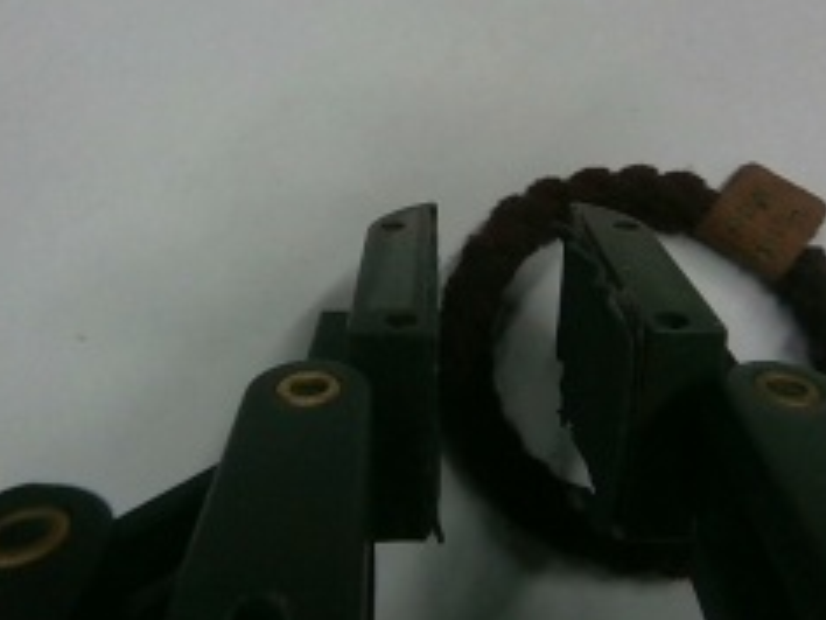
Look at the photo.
breadth of the small tan tag (metres) = 0.014
